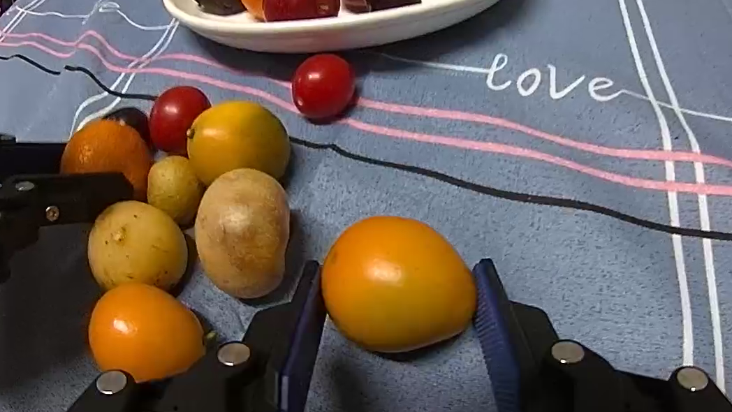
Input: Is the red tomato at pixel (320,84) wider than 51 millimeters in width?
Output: nope
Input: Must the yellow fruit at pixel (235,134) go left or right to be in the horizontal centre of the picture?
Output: right
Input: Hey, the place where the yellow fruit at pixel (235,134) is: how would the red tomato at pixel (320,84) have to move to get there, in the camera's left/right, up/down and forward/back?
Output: left: 24 millimeters; down: 24 millimeters; back: 38 millimeters
